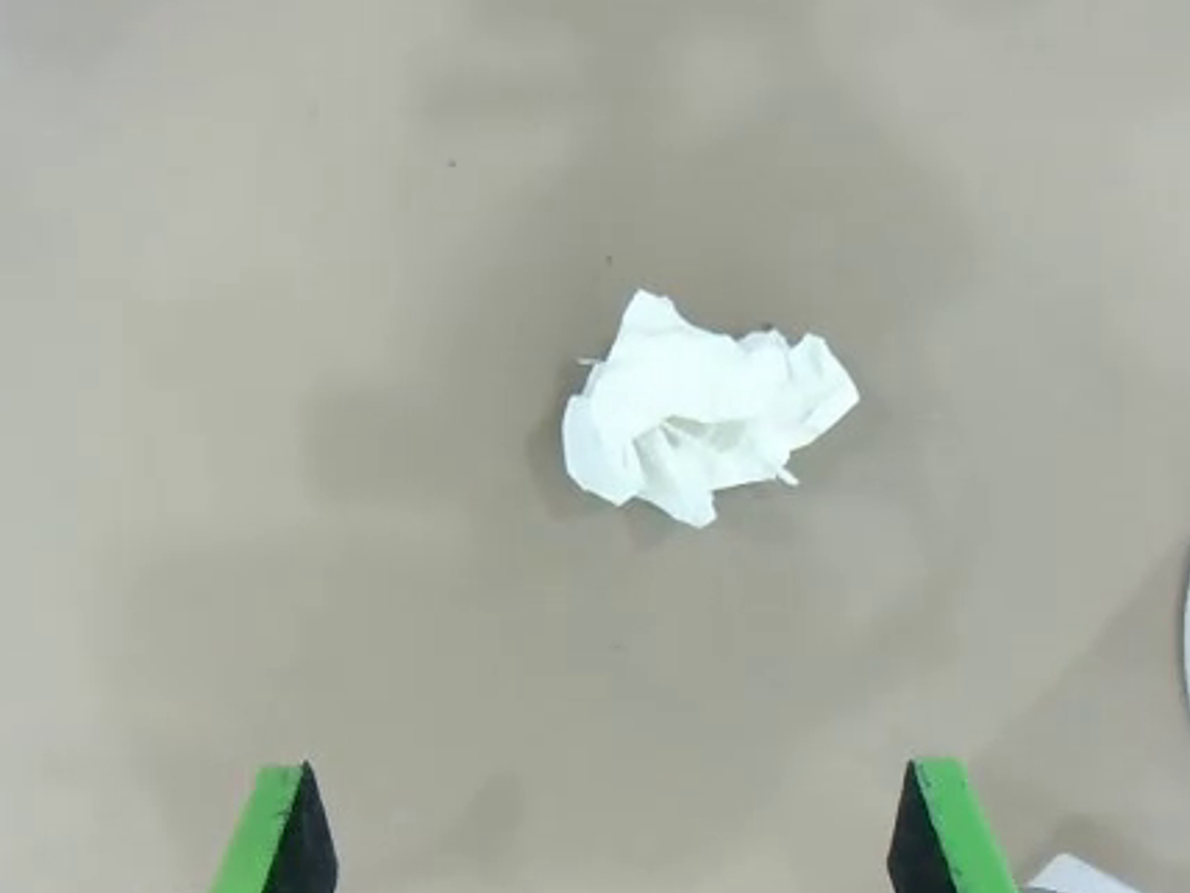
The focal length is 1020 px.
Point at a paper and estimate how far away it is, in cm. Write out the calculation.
Location: (707, 401)
Opposite edges: (582, 381), (807, 446)
Span in pixels = √((807 − 582)² + (446 − 381)²) = 234 px
Actual span ≈ 5.9 cm
Depth = focal length × actual span ÷ span in pixels = 1020 × 5.9 ÷ 234 = 25.7 cm
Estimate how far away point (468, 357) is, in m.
0.248
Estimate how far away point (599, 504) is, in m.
0.267
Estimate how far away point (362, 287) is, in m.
0.238
